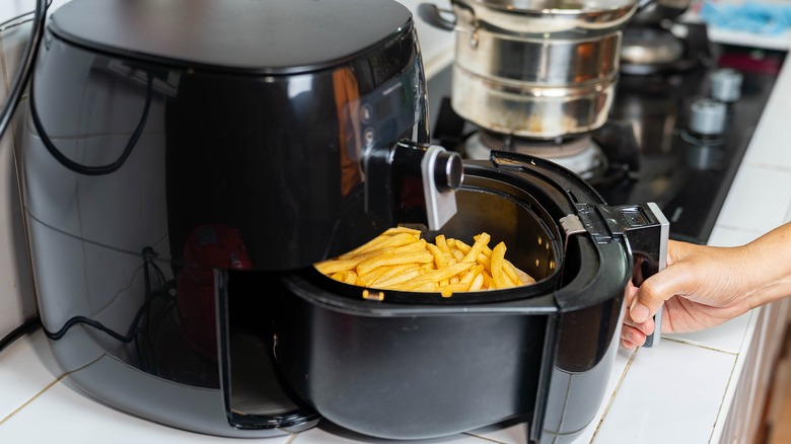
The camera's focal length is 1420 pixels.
| depth order the stove burner at (545, 149) vs the pile of french fries - farther | The stove burner |
| measured depth of the gas stove | 159.7cm |
| closer to camera (the surface at (689, 282) vs the surface at (461, 5)) | The surface at (689, 282) |
| the air fryer basket at (465, 331) z distance from camera | 93.8cm |
| camera range to the surface at (253, 314) | 102.4cm |
